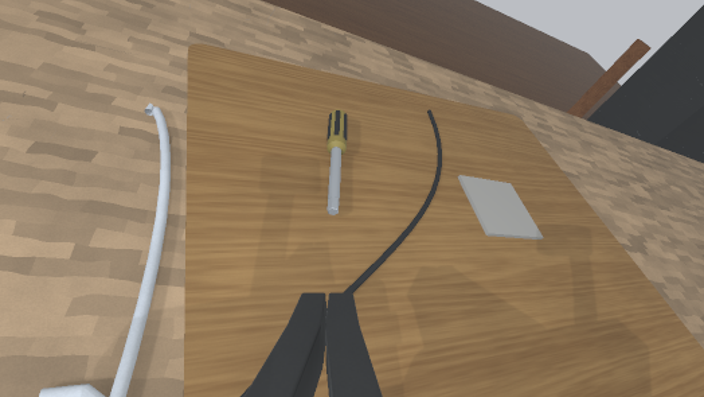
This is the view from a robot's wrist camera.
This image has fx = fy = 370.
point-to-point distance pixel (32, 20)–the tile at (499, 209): 15 inches
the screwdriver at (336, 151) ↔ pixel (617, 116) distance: 51 inches
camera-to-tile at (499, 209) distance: 13 inches
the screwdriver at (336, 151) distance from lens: 11 inches
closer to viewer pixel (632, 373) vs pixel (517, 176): Pixel (632, 373)
